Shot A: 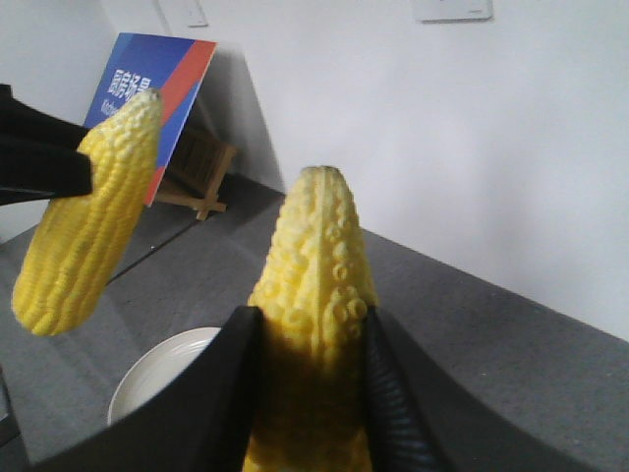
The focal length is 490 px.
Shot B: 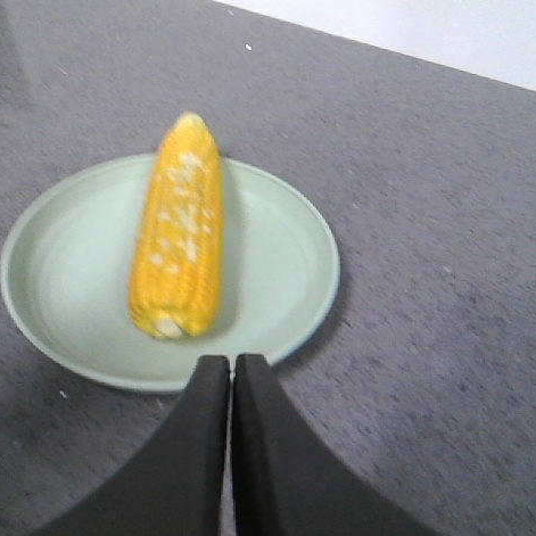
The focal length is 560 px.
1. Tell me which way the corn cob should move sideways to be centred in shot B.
Right
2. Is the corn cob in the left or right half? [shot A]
Left
